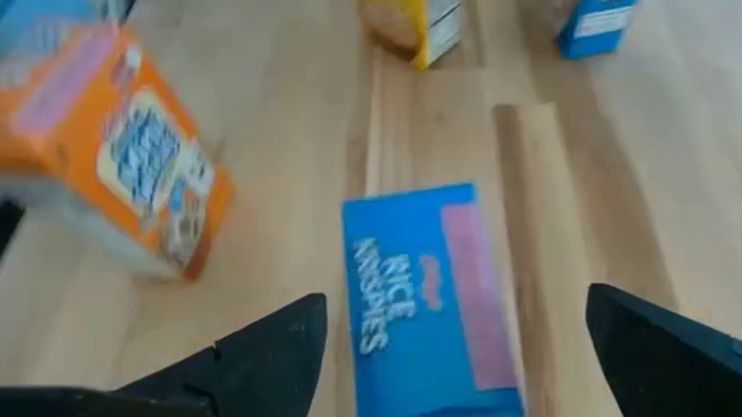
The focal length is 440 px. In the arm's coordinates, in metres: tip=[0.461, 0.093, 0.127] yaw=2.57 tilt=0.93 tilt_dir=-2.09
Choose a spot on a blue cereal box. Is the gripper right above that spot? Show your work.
Blue cereal box: at (440, 401)
Where the gripper would land: (459, 314)
Offset right in the image: about -0.005 m
Offset up in the image: about -0.021 m
Image right, in the arm's axes = (cos(yaw), sin(yaw)) = (cos(2.57), sin(2.57)) = (-0.841, 0.541)
Image up, in the arm's axes = (-sin(yaw), cos(yaw)) = (-0.541, -0.841)
Move = offset right * image right + offset up * image up = -0.005 * (-0.841, 0.541) + (-0.021) * (-0.541, -0.841) = (0.016, 0.015) m
Goal = tip + move = (0.461, 0.093) + (0.016, 0.015) = (0.477, 0.108) m
Length of the move = sqrt(0.016^2 + 0.015^2) = 0.022 m
Lined up (within 0.02 m)? 0.022 >= 0.02, so no
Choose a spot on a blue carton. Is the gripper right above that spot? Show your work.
Blue carton: at (590, 35)
Where the gripper would land: (459, 314)
Offset right in the image: about 0.108 m
Offset up in the image: about 0.249 m
Image right, in the arm's axes = (cos(yaw), sin(yaw)) = (cos(2.57), sin(2.57)) = (-0.841, 0.541)
Image up, in the arm's axes = (-sin(yaw), cos(yaw)) = (-0.541, -0.841)
Move = offset right * image right + offset up * image up = 0.108 * (-0.841, 0.541) + 0.249 * (-0.541, -0.841) = (-0.226, -0.151) m
Goal = tip + move = (0.461, 0.093) + (-0.226, -0.151) = (0.235, -0.058) m
Length of the move = sqrt((-0.226)^2 + (-0.151)^2) = 0.272 m
Lined up (within 0.02 m)? 0.272 >= 0.02, so no
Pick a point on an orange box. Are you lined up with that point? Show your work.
Orange box: at (87, 140)
Where the gripper would land: (459, 314)
Offset right in the image: about -0.146 m
Offset up in the image: about 0.081 m
Image right, in the arm's axes = (cos(yaw), sin(yaw)) = (cos(2.57), sin(2.57)) = (-0.841, 0.541)
Image up, in the arm's axes = (-sin(yaw), cos(yaw)) = (-0.541, -0.841)
Move = offset right * image right + offset up * image up = -0.146 * (-0.841, 0.541) + 0.081 * (-0.541, -0.841) = (0.079, -0.147) m
Goal = tip + move = (0.461, 0.093) + (0.079, -0.147) = (0.540, -0.054) m
Length of the move = sqrt(0.079^2 + (-0.147)^2) = 0.167 m
Lined up (within 0.02 m)? 0.167 >= 0.02, so no
